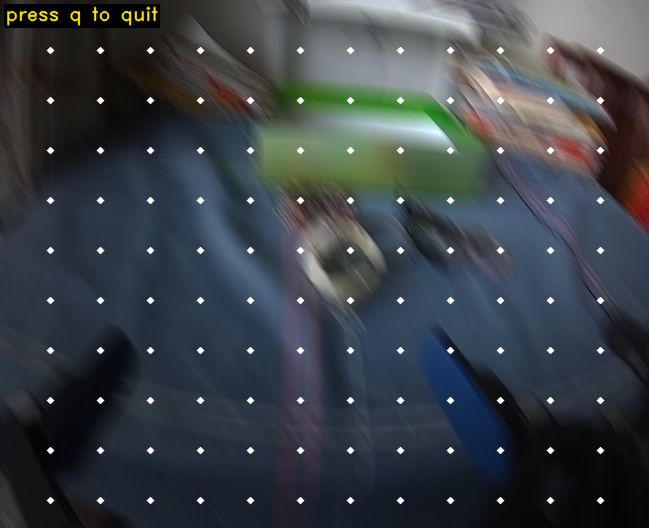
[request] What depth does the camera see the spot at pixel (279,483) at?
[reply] 0.173 m
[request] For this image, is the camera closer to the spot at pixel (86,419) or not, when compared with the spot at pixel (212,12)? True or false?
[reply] true
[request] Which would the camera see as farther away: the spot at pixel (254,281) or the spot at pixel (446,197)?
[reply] the spot at pixel (446,197)
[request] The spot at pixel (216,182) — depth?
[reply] 0.384 m
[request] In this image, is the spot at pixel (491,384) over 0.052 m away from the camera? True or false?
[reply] true
